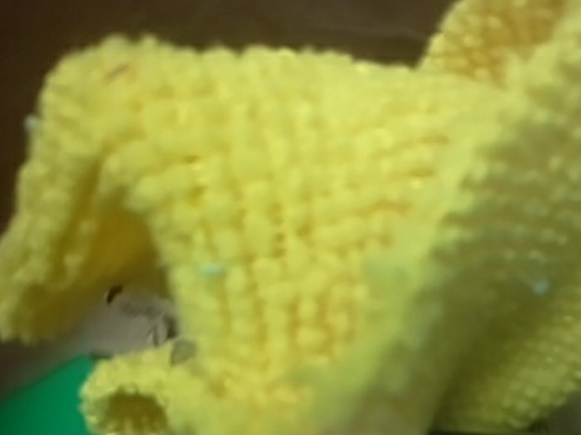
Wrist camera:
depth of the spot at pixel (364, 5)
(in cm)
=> 12.2
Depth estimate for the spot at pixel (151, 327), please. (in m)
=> 0.162
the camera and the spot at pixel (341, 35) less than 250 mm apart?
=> Yep
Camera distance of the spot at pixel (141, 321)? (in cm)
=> 16.3
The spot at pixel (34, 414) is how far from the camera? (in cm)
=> 15.6
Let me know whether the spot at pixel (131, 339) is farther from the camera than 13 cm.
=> Yep
